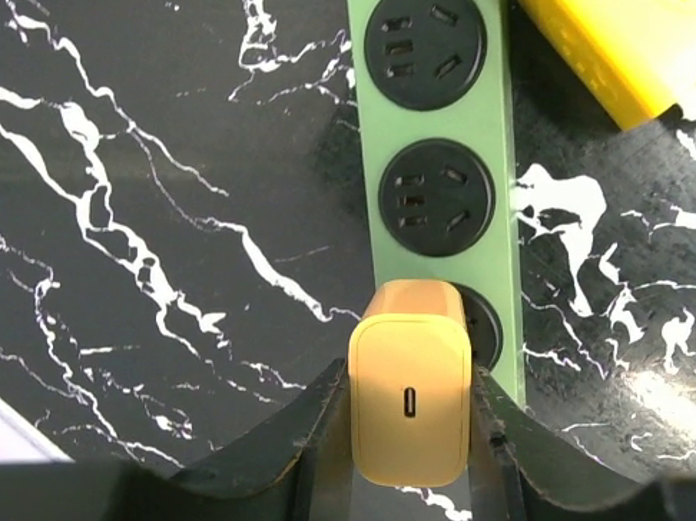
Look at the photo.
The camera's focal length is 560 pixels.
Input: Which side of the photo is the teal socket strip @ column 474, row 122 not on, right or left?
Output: left
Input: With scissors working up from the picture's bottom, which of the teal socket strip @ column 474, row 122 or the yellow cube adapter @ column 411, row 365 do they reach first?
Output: the yellow cube adapter
